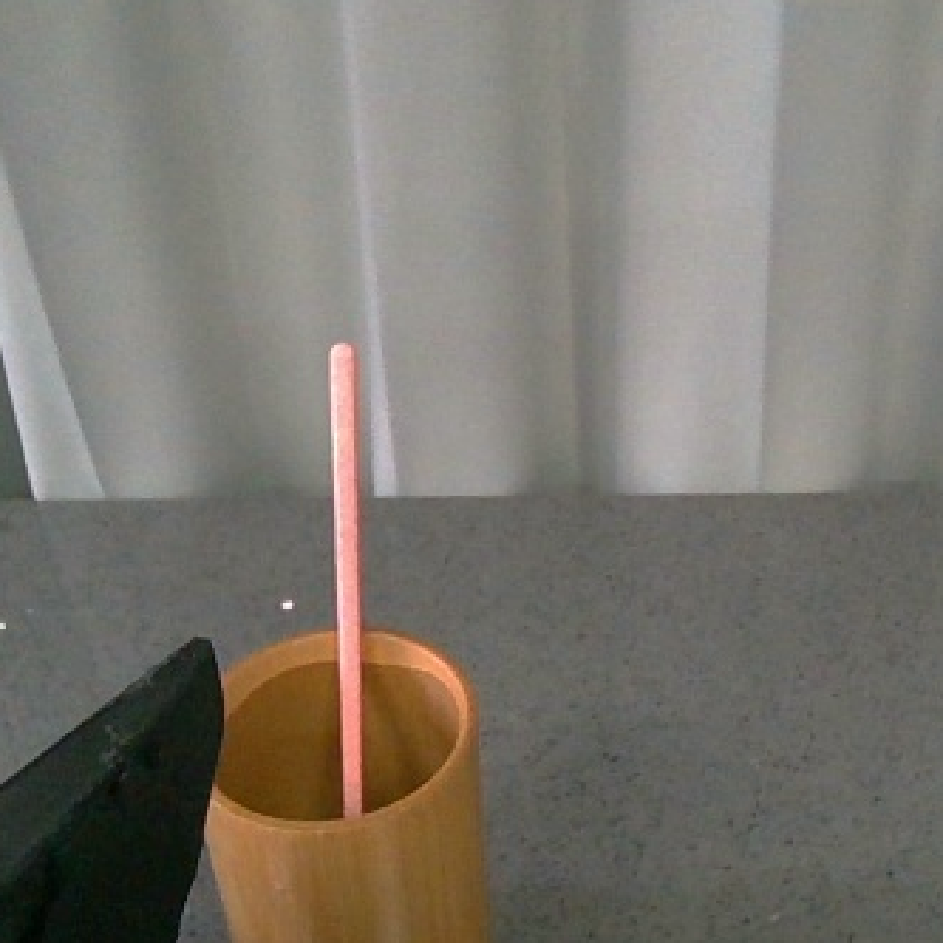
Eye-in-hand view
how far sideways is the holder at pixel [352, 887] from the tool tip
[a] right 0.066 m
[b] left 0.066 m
b
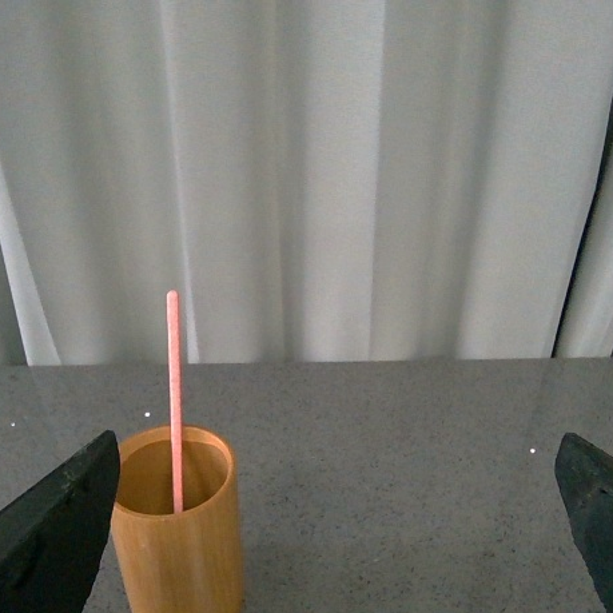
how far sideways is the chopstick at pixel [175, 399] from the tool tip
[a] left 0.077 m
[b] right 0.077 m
a
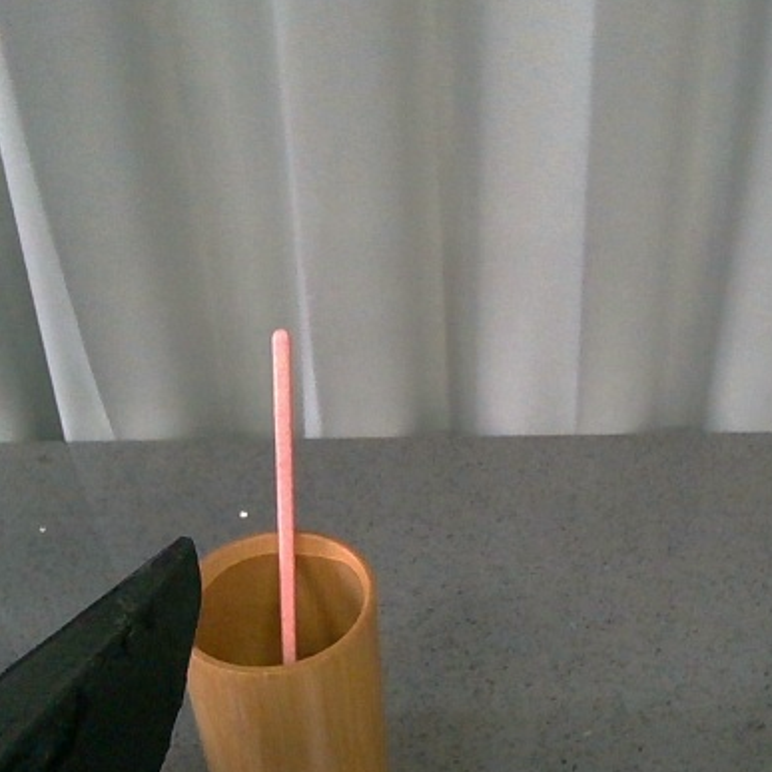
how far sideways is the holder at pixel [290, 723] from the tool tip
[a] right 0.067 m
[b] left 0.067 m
b
